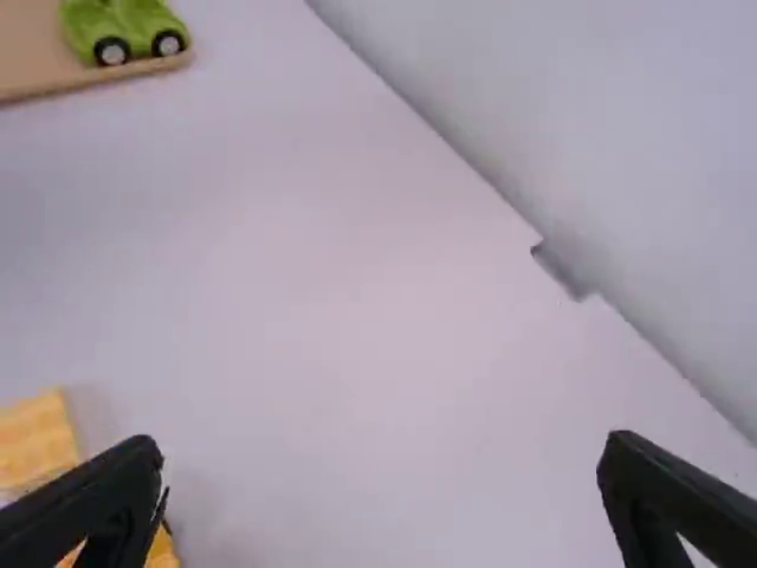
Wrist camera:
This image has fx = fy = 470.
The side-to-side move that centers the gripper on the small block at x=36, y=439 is 17.2 cm to the left.
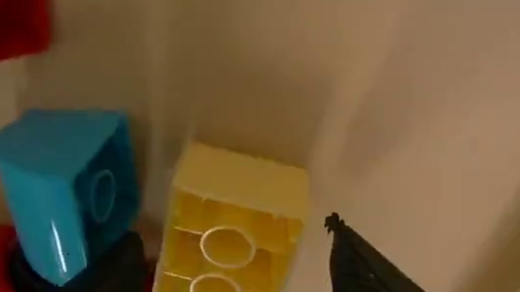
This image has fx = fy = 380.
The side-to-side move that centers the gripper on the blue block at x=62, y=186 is 3.8 cm to the left.
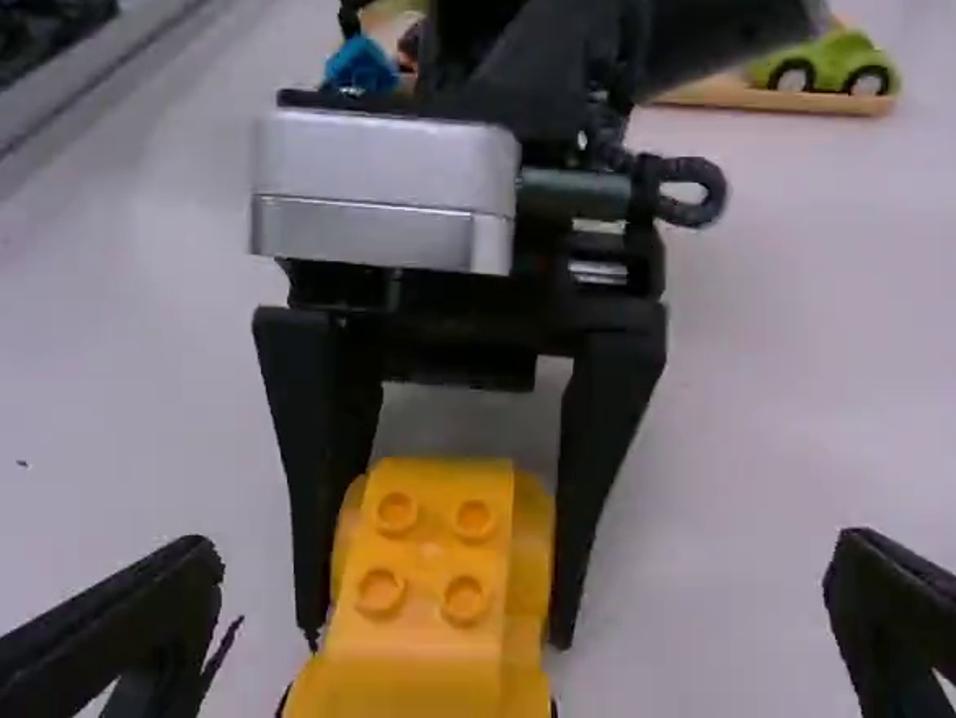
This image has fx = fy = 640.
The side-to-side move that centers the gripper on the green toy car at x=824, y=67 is 19.2 cm to the right.
